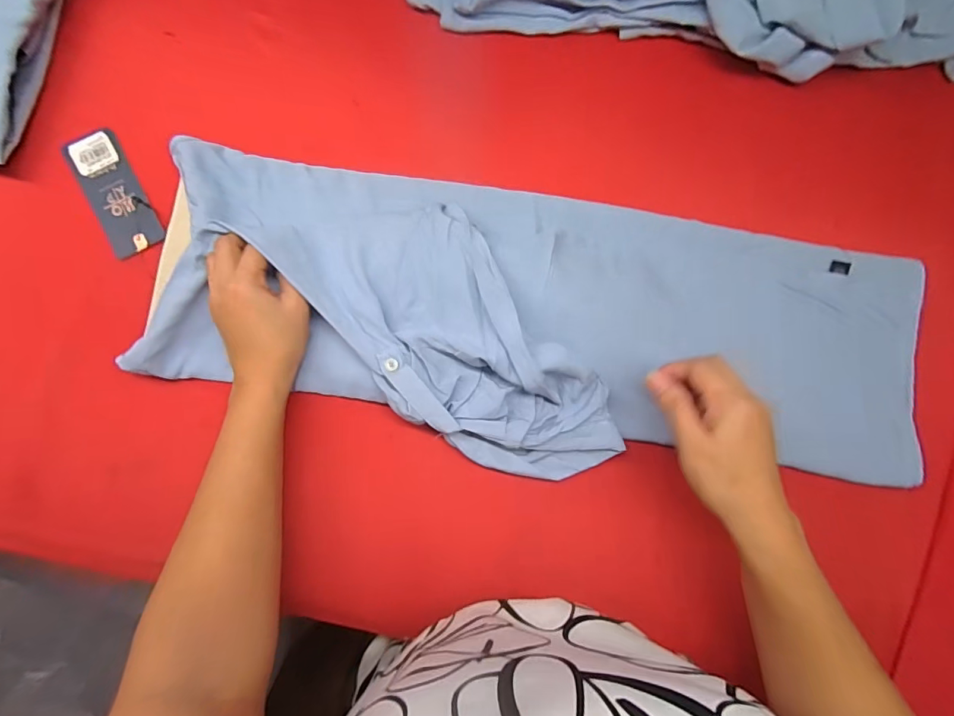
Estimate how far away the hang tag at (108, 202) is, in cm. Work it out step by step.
Edges: (86, 135), (146, 250)
True size ≈ 11.7 cm
Size in pixels = √((146 − 86)² + (250 − 135)²) = 130 px
Focal length ≈ 450 px
Depth = focal length × true size ÷ size in pixels = 450 × 11.7 ÷ 130 = 40.5 cm
